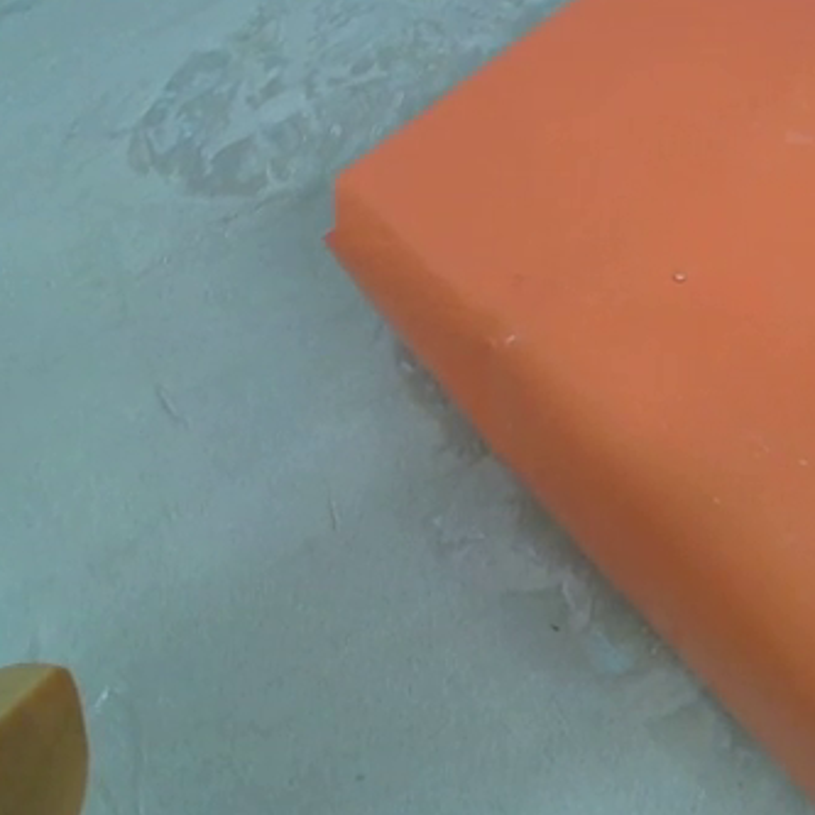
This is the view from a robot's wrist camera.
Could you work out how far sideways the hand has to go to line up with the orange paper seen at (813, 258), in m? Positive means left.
-0.067
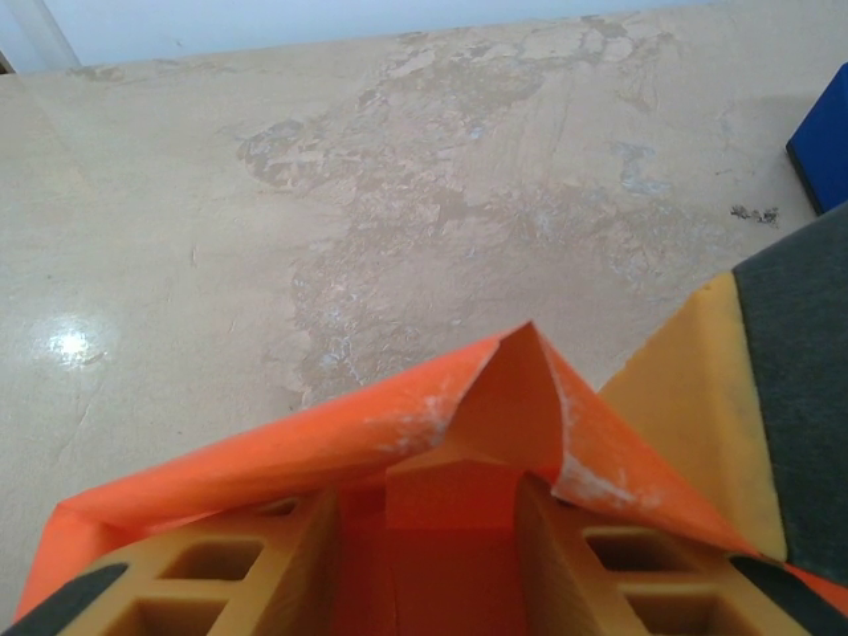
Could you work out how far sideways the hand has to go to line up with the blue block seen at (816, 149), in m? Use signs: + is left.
-0.258
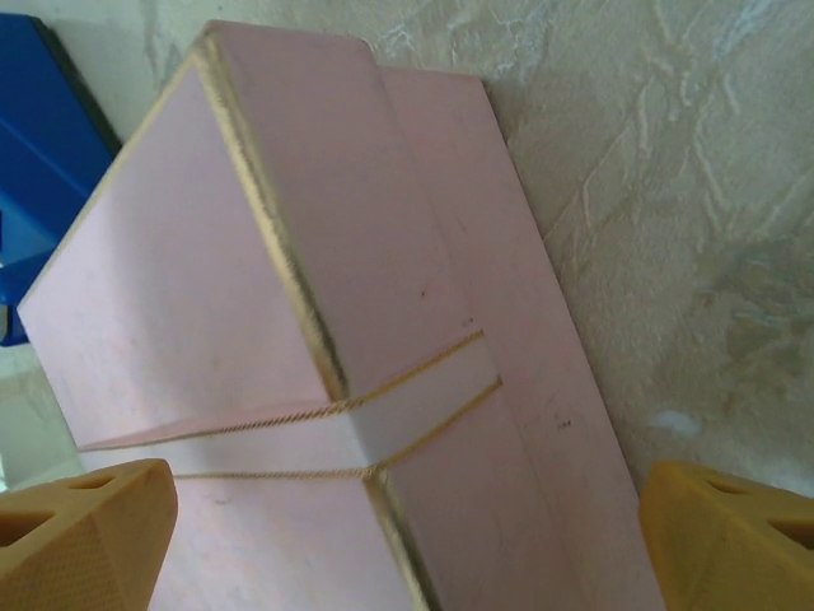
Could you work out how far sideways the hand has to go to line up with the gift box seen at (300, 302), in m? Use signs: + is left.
0.014
